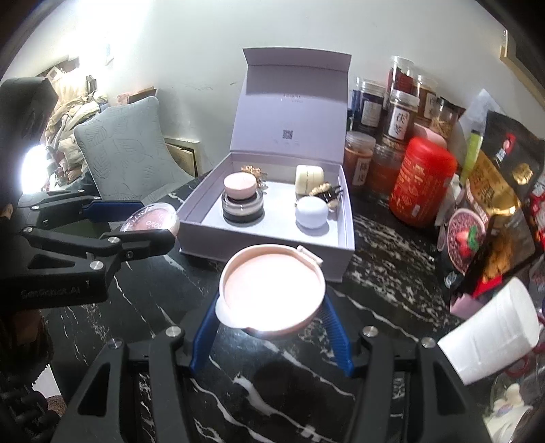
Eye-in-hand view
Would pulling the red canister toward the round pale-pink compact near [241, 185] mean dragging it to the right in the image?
No.
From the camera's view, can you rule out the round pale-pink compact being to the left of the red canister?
No.
